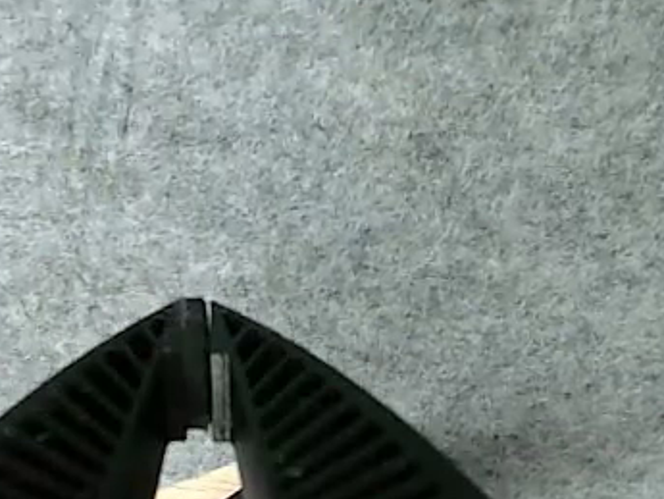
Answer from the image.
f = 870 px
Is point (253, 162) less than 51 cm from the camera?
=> yes
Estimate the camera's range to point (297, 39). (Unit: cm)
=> 18.7 cm
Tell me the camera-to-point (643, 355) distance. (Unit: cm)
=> 25.4 cm
